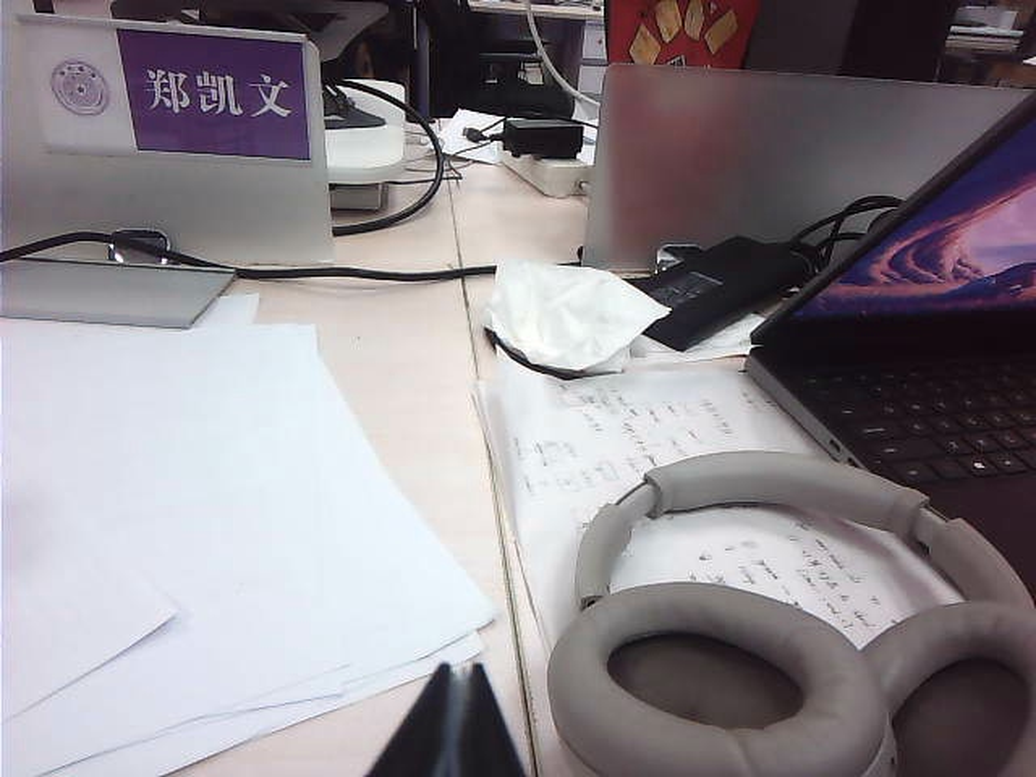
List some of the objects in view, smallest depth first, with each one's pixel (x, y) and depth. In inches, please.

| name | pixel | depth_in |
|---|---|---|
| gray headphones | [693, 680] | 9.0 |
| white paper sheet | [191, 742] | 9.4 |
| white paper sheet | [72, 604] | 11.2 |
| white paper sheet | [230, 462] | 14.5 |
| white paper sheet | [562, 450] | 15.5 |
| crumpled white tissue | [577, 319] | 18.3 |
| open laptop | [912, 361] | 18.7 |
| white paper sheet | [227, 309] | 20.3 |
| purple name plate | [188, 93] | 20.3 |
| white paper sheet | [734, 340] | 20.9 |
| black power adapter | [708, 290] | 21.5 |
| open laptop | [706, 157] | 23.4 |
| black cable | [863, 204] | 24.6 |
| black power adapter | [541, 138] | 32.6 |
| white paper sheet | [454, 141] | 39.1 |

